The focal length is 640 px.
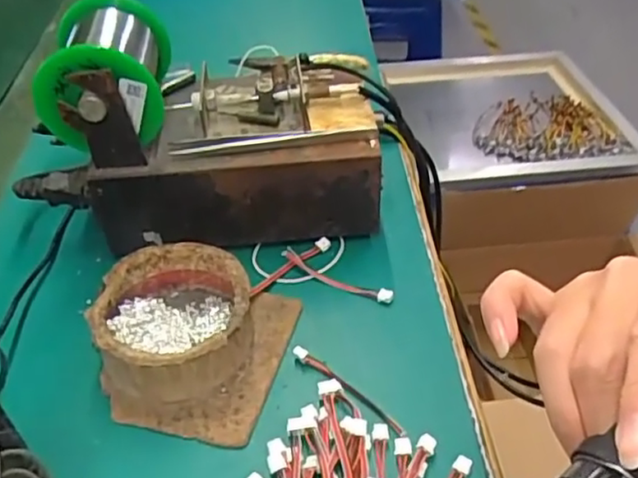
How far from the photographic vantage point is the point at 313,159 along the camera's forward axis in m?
0.384

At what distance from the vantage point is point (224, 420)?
32.8 cm

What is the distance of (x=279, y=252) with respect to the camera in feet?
1.390

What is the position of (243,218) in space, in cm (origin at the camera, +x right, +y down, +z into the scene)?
(-4.8, -1.3, 40.5)

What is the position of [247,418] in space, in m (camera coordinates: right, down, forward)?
(-0.037, 0.093, 0.329)

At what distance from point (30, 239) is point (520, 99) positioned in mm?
1091

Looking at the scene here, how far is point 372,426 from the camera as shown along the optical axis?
31.7 centimetres

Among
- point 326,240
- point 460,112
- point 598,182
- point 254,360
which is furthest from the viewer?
point 460,112

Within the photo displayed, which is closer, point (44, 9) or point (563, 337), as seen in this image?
point (563, 337)

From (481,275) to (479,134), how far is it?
0.863ft

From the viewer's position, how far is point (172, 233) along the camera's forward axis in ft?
1.348

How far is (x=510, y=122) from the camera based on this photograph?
1.199 m

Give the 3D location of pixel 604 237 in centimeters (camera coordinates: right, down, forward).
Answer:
(52.9, -0.3, 117.5)

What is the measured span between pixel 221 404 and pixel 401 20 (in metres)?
1.415

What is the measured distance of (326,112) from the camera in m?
0.412

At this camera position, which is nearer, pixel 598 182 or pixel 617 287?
pixel 617 287

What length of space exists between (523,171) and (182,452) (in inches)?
35.53

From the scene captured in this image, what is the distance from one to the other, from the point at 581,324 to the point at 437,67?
123.1 cm

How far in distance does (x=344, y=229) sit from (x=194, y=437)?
166 millimetres

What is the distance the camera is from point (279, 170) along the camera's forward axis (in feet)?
1.258

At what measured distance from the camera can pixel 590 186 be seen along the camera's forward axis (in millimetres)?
1087

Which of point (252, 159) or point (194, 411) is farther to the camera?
point (252, 159)

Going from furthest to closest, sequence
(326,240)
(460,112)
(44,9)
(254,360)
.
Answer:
(460,112) > (44,9) > (326,240) > (254,360)
